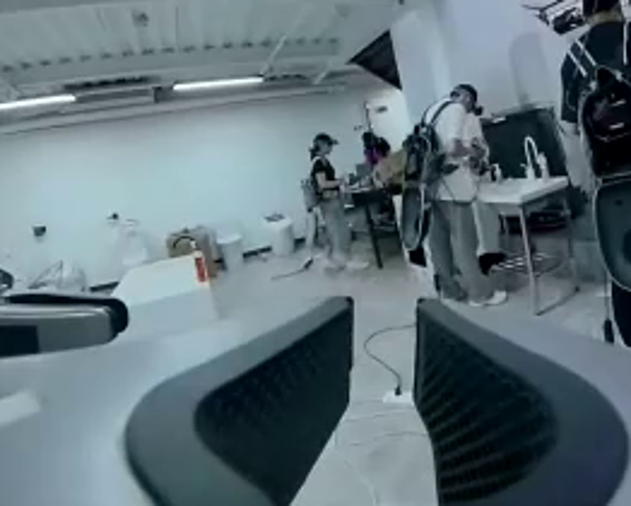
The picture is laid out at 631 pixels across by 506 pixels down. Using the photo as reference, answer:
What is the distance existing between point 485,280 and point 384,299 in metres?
0.94

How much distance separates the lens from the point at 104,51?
357.4 cm

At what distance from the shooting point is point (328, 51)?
4.32m

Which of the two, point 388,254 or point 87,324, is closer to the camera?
point 87,324

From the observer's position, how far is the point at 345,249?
433.6 cm

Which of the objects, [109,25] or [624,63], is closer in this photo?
[624,63]

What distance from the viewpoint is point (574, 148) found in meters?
2.71

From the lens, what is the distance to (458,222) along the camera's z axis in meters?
2.38

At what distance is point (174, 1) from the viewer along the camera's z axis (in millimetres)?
2376

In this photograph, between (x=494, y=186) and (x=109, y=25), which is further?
(x=109, y=25)

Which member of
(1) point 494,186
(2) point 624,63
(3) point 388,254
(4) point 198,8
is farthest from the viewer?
(3) point 388,254

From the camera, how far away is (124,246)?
554.7 cm

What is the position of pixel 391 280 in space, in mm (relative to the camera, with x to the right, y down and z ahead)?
(733, 288, 3619)

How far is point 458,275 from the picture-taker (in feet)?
8.66

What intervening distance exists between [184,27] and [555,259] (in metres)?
4.19

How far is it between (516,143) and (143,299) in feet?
10.21

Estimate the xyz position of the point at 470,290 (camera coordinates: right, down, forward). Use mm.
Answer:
(1104, 312, 2559)

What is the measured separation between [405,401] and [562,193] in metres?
1.66

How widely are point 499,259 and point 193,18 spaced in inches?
143.39

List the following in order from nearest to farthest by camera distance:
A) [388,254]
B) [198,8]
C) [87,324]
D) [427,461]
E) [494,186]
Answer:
[87,324]
[427,461]
[494,186]
[198,8]
[388,254]

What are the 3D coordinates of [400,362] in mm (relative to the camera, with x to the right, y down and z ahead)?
(490, 670, 2210)

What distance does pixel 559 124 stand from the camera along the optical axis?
2554 mm

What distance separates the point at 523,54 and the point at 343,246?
314.1cm
